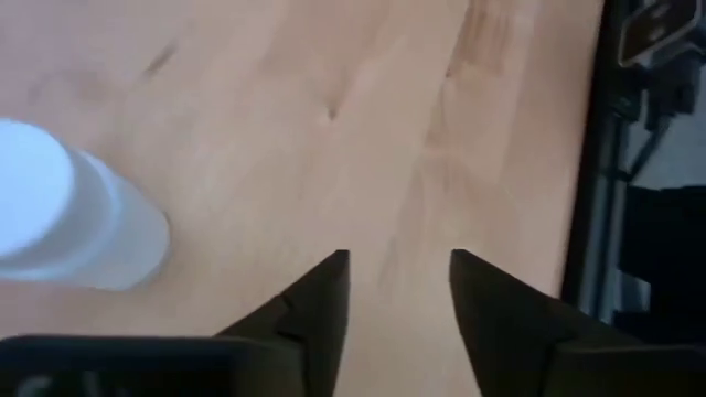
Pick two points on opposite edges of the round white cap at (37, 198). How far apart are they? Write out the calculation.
Physical span ≈ 3.0 cm
Edges: (37, 128), (37, 242)
Apparent span = 242 - 128 = 114 px
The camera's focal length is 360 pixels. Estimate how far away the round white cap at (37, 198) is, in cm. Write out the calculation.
Depth = focal length × physical span / apparent span = 360 × 3.0 / 114 = 9.5 cm
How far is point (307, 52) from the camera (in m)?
0.208
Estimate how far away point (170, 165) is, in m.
0.170
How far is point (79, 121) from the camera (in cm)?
16.6
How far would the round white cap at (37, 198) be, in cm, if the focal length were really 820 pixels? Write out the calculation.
Depth = focal length × physical span / apparent span = 820 × 3.0 / 114 = 21.6 cm
